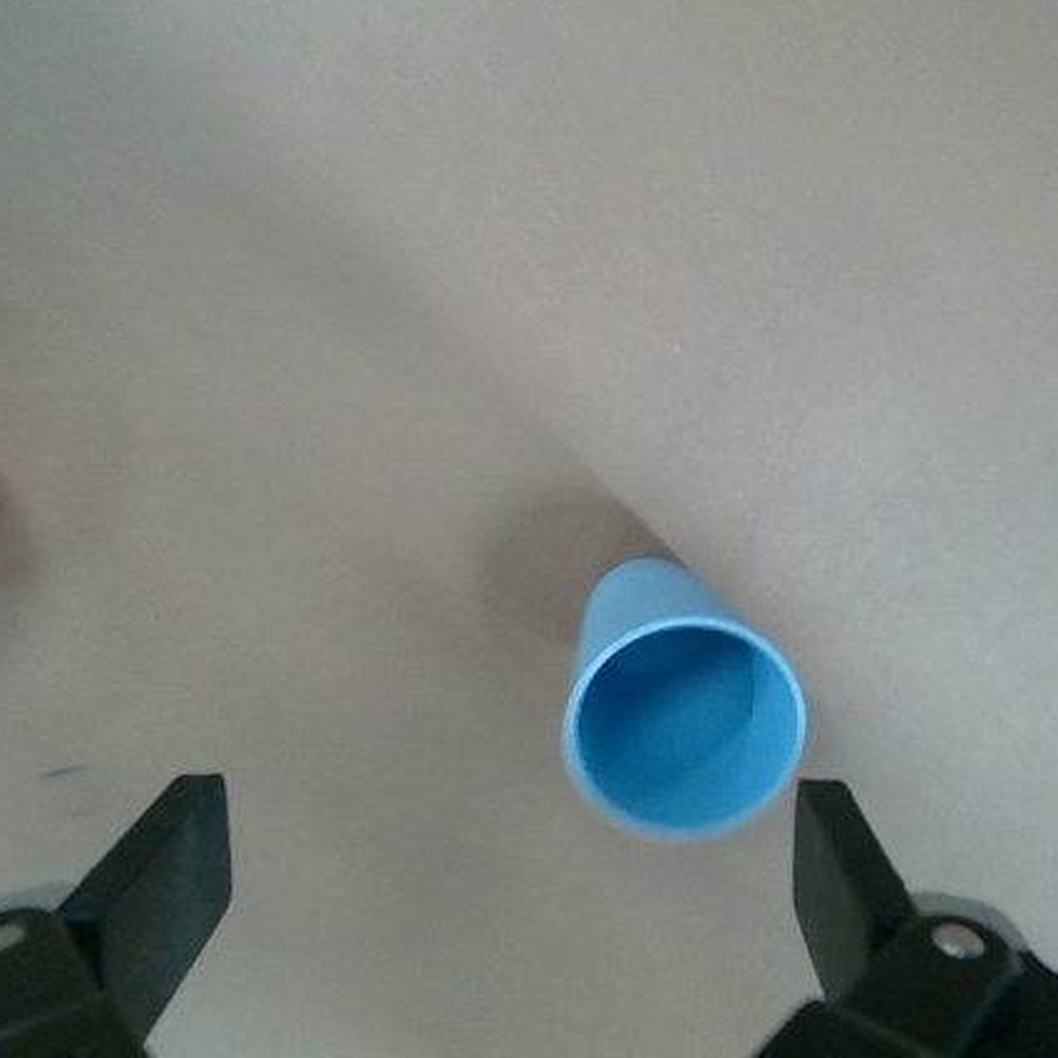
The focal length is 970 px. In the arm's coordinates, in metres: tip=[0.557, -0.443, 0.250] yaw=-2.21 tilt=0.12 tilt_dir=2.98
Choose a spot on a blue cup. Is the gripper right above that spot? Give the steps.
Blue cup: pixel (689, 709)
Where the gripper would land: (512, 508)
Gap right in the image ≈ 0.065 m
Gap up in the image ≈ -0.071 m
Image right, in the arm's axes = (cos(yaw), sin(yaw)) = (cos(-2.21), sin(-2.21)) = (-0.597, -0.803)
Image up, in the arm's axes = (-sin(yaw), cos(yaw)) = (0.803, -0.597)
Move = gap right * image right + gap up * image up = 0.065 * (-0.597, -0.803) + (-0.071) * (0.803, -0.597) = (-0.096, -0.010) m
Goal = tip + move = (0.557, -0.443) + (-0.096, -0.010) = (0.461, -0.453) m
Distance to move = sqrt((-0.096)^2 + (-0.010)^2) = 0.097 m
Lined up (within 0.02 m)? 0.097 >= 0.02, so no
